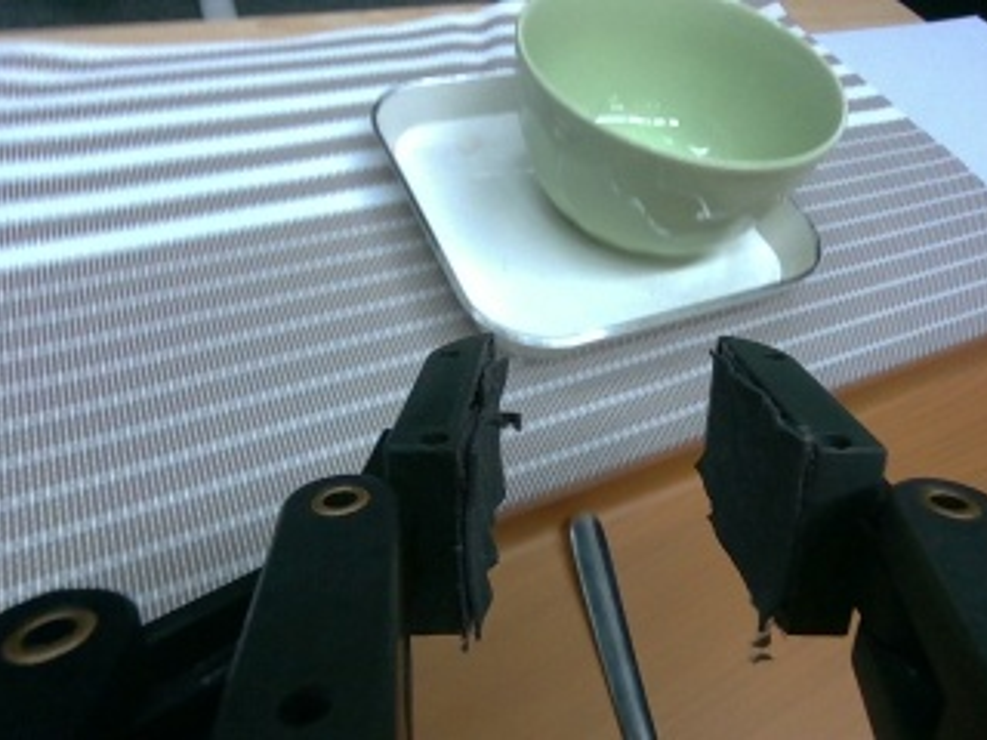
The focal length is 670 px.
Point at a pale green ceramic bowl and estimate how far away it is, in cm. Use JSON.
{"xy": [686, 106], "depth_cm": 29.0}
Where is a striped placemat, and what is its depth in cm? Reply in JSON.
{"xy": [189, 306], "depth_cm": 22.1}
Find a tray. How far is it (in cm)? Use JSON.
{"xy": [553, 291], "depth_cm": 24.8}
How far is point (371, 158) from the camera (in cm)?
28.0
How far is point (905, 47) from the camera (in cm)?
43.3
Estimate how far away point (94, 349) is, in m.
0.206
